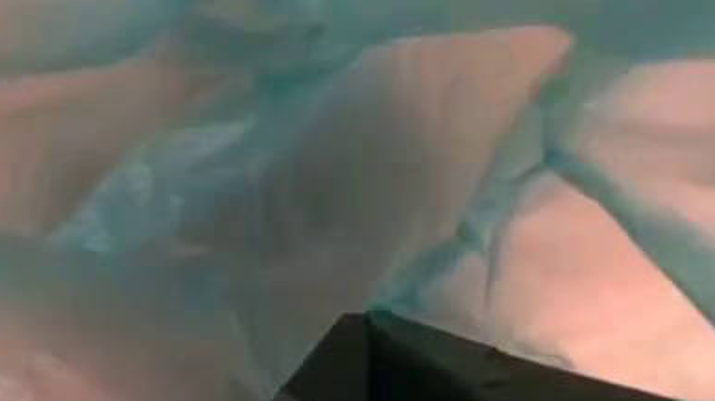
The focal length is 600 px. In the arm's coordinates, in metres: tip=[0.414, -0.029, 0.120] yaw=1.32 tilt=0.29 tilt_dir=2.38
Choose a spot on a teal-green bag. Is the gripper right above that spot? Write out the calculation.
Teal-green bag: pixel (268, 174)
Spot straight below the gripper: (293, 254)
Error right in the image ≈ -0.008 m
Error up in the image ≈ 0.028 m
Image right, in the arm's axes = (cos(yaw), sin(yaw)) = (cos(1.32), sin(1.32)) = (0.248, 0.969)
Image up, in the arm's axes = (-sin(yaw), cos(yaw)) = (-0.969, 0.248)
Move = error right * image right + error up * image up = -0.008 * (0.248, 0.969) + 0.028 * (-0.969, 0.248) = (-0.029, -0.001) m
New position = tip + move = (0.414, -0.029) + (-0.029, -0.001) = (0.385, -0.030) m
Distance to move = sqrt((-0.029)^2 + (-0.001)^2) = 0.029 m
Lined up (within 0.02 m)? 0.029 >= 0.02, so no
